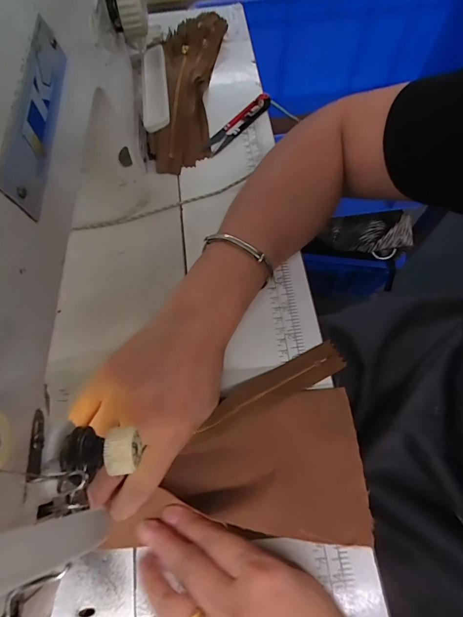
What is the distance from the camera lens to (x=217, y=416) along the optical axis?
0.916 ft

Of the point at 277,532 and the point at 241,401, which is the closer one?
the point at 277,532

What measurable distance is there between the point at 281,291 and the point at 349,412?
11.7 centimetres

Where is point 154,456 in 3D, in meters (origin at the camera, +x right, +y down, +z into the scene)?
(-0.049, 0.094, 0.223)

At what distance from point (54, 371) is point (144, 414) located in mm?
127

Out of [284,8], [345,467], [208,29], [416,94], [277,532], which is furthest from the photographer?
[284,8]

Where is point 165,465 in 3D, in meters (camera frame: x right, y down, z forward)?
(-0.042, 0.100, 0.225)

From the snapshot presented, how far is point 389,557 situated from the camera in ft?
1.16

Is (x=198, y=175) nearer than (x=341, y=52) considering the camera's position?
Yes

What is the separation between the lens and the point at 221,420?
0.28m

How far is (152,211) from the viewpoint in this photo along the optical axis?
354 mm

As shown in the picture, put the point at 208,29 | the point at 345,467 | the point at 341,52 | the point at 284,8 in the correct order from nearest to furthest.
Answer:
1. the point at 345,467
2. the point at 208,29
3. the point at 284,8
4. the point at 341,52

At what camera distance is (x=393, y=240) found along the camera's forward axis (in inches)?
29.23

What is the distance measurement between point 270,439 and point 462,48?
0.96 m

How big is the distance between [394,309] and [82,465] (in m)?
0.45

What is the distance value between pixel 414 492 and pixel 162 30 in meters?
0.63

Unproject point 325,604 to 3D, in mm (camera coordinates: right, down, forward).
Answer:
(53, 168, 199)

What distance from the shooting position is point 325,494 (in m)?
0.24

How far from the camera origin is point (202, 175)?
37.5cm

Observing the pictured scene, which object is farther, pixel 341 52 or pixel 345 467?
pixel 341 52

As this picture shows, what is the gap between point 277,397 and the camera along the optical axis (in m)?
0.28

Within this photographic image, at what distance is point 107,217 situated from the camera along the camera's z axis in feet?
1.13

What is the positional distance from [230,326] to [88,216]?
0.624ft
